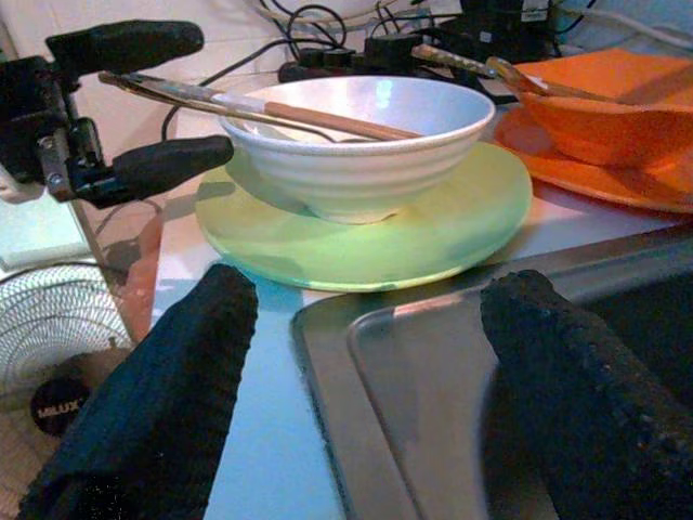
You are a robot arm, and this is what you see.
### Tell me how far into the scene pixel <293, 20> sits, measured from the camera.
around 0.682 m

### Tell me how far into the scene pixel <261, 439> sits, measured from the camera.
around 0.152 m

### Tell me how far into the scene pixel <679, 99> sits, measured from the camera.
around 0.348 m

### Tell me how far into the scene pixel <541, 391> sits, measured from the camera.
around 0.077 m

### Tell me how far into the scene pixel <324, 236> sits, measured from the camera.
around 0.242 m

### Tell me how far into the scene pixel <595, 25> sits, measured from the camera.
around 0.547 m

